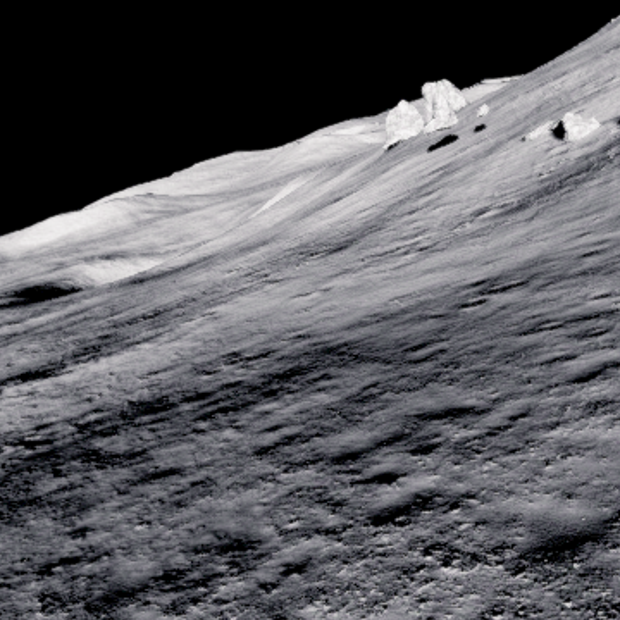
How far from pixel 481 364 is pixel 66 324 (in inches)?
2115

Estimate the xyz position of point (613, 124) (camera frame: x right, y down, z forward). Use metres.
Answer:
(15.67, -9.23, 29.95)

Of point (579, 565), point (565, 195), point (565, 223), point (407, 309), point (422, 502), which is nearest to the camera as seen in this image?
point (579, 565)

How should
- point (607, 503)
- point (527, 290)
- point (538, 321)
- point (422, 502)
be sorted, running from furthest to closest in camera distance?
point (527, 290)
point (538, 321)
point (422, 502)
point (607, 503)

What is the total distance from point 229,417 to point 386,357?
13.4ft

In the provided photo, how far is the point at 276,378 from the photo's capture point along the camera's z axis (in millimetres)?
15234

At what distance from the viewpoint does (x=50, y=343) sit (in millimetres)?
45481

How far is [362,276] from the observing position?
25.4 meters

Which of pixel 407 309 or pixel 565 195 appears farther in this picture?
pixel 565 195

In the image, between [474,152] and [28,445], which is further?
[474,152]

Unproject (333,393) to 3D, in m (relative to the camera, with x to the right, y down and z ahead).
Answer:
(0.53, 1.93, 12.27)

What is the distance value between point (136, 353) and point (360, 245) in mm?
14164

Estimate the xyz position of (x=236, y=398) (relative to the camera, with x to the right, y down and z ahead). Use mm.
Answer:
(-1965, 2450, 14687)

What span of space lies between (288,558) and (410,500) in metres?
1.77

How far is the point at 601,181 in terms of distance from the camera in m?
22.4

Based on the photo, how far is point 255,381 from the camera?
15.7 meters

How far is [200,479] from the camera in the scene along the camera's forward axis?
1013 cm

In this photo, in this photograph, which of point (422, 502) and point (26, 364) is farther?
point (26, 364)

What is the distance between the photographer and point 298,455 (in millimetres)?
9641

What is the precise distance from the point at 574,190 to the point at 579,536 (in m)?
20.8

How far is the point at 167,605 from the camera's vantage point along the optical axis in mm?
6522

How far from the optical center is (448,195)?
35128 millimetres

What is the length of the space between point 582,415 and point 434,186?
33841 millimetres
